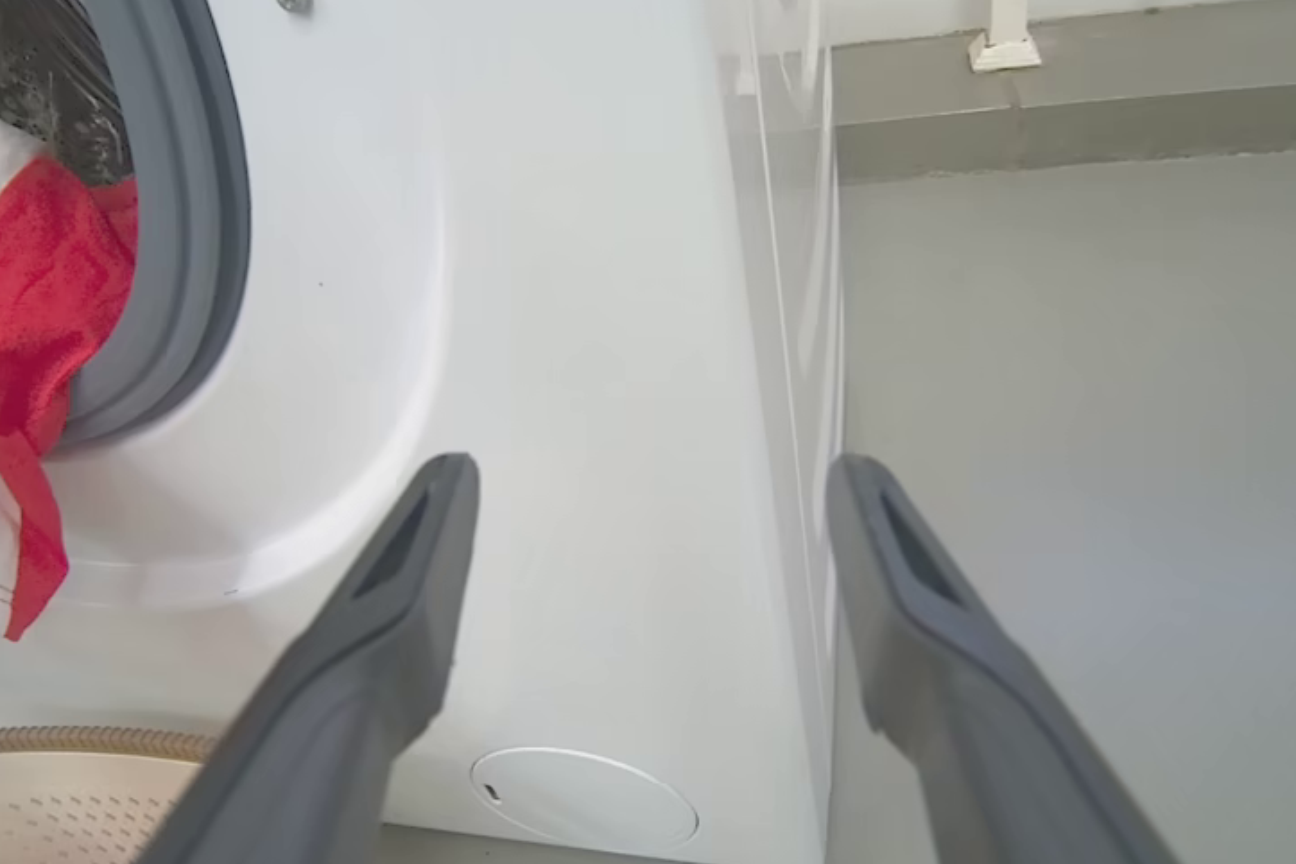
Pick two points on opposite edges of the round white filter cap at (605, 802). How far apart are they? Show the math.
Actual span ≈ 10.4 cm
Endpoints: (470, 783), (699, 816)
Apparent span = √((699 - 470)² + (816 - 783)²) = 231 px
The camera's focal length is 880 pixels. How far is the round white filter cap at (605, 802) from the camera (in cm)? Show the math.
Depth = focal length × actual span / apparent span = 880 × 10.4 / 231 = 39.6 cm
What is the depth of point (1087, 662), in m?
0.469
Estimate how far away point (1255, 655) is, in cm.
45.1
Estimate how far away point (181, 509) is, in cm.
33.7
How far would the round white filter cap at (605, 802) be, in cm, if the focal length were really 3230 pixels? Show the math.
Depth = focal length × actual span / apparent span = 3230 × 10.4 / 231 = 145.4 cm
